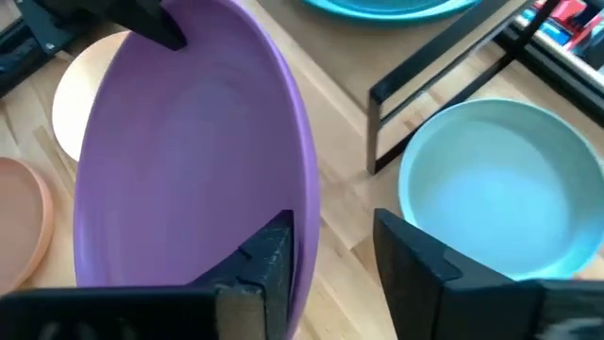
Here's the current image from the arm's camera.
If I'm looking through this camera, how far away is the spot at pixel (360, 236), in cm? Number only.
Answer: 32.0
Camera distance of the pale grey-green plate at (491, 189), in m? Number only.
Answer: 0.309
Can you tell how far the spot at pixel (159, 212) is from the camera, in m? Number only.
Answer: 0.169
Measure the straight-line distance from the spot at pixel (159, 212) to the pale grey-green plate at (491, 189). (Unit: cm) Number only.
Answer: 30.2
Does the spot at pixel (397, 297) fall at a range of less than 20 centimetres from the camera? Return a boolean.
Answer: True
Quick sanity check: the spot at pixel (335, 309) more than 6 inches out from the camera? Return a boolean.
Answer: True
